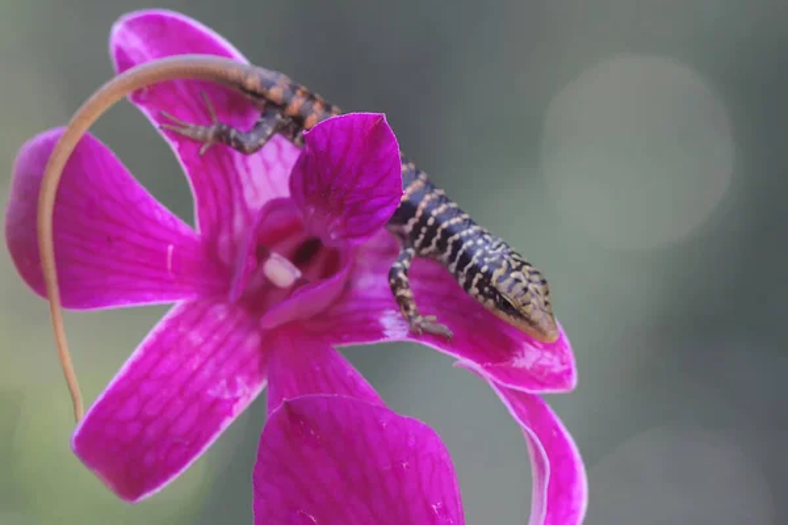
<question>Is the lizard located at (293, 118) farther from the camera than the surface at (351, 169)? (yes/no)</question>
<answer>yes</answer>
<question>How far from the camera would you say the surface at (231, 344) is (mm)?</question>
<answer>134 mm</answer>
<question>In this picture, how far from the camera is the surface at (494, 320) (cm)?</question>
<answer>14.3 cm</answer>
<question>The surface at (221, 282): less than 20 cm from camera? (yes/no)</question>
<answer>yes</answer>
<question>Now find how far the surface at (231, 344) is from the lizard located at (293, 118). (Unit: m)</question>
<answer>0.032 m</answer>
